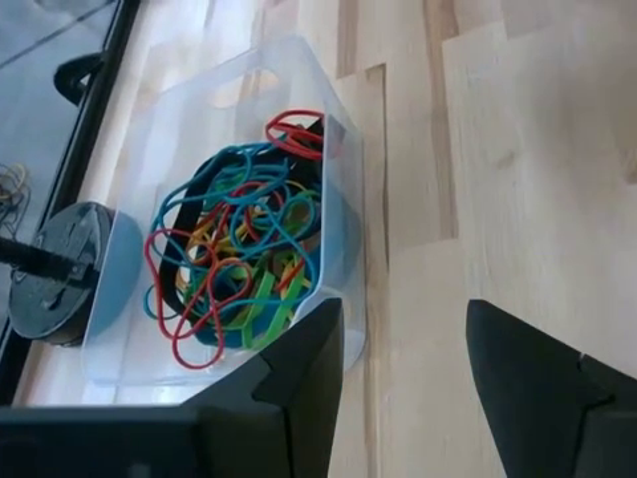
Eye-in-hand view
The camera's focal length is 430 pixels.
Along the gripper's forward direction, how far do the fingertips have left to the black round-based stand seen at 59,263? A rough figure will do. Answer: 238 millimeters in the pointing direction.
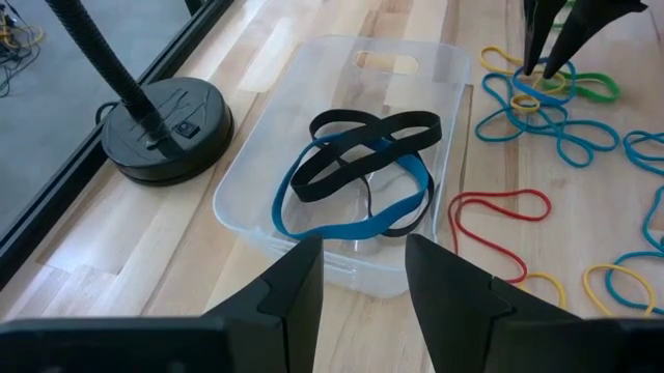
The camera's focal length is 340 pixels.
Along the gripper's forward direction, how far do the fingertips have left to the black round-based stand seen at 162,146? A rough figure will do. Answer: 211 millimeters in the pointing direction.
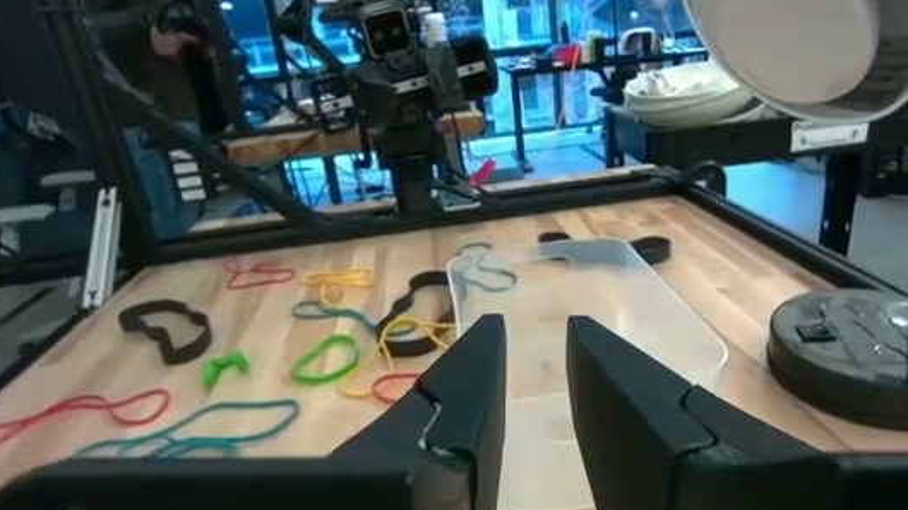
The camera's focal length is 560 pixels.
Along the gripper's forward direction, how far do the fingertips have left to the black round-based stand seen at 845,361? A rough figure will do. Answer: 200 millimeters in the pointing direction.
